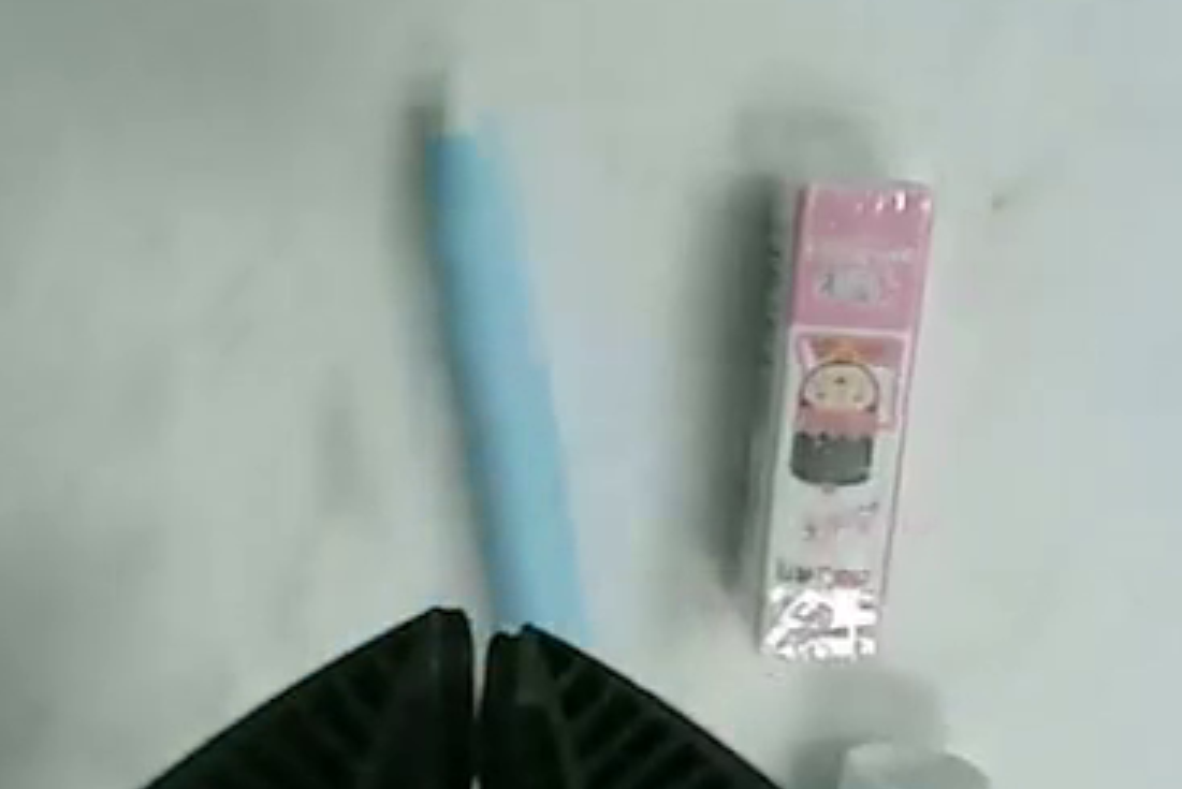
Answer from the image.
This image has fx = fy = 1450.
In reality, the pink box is 0.8 inches wide.
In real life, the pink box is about 2.7 inches long.
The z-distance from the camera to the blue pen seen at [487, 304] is 8.3 inches.
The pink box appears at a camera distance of 8.2 inches.
